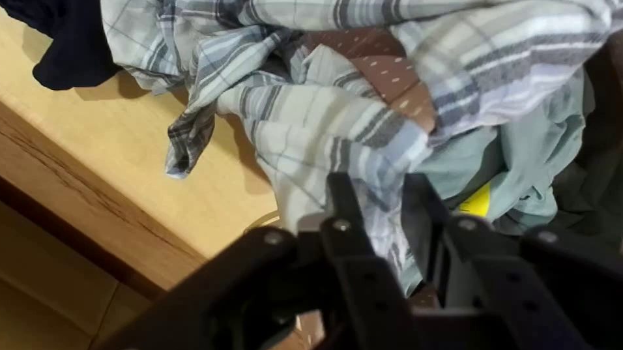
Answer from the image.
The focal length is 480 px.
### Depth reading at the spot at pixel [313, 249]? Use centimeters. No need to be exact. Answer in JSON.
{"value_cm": 13}

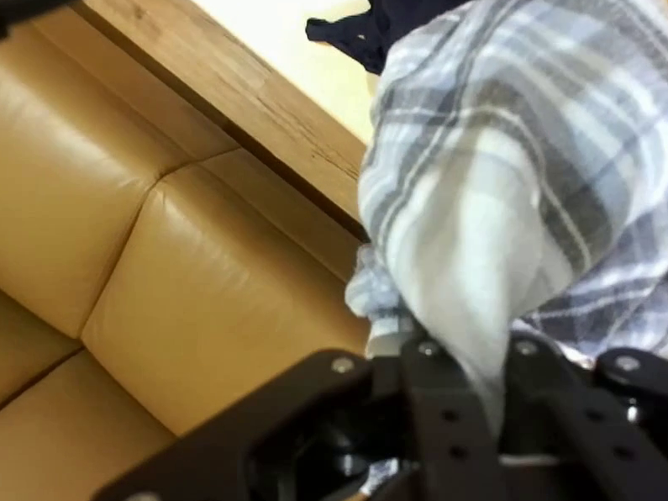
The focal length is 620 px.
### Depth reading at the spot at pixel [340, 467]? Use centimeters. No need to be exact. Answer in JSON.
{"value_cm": 12}

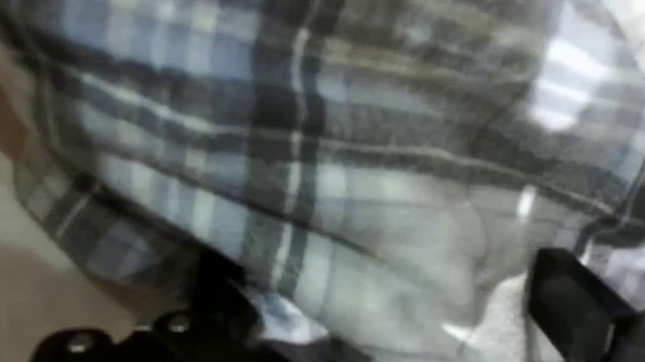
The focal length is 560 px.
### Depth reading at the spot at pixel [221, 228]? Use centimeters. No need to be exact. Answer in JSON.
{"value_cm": 12}

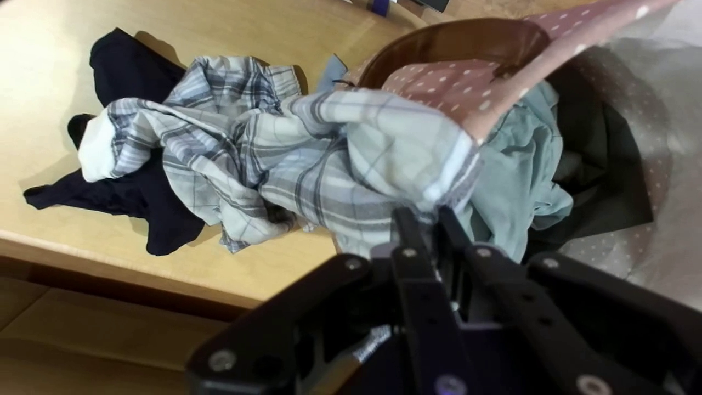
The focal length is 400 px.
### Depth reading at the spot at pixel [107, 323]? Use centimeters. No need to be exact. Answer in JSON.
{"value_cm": 92}

